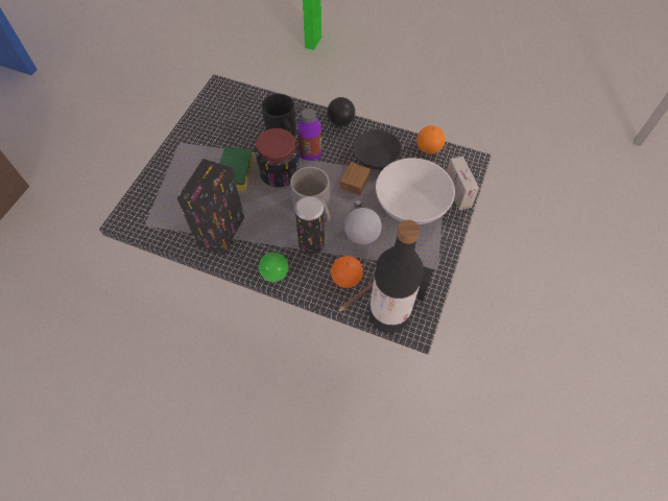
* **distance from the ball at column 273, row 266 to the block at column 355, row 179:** 11.0in
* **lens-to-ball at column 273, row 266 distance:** 39.2in
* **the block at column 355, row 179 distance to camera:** 44.7in
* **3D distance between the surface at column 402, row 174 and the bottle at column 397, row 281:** 15.4in
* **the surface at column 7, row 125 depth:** 91.5in
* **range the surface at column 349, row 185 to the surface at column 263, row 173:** 7.2in
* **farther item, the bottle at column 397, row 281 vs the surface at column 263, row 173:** The surface at column 263, row 173
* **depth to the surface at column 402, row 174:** 45.0in
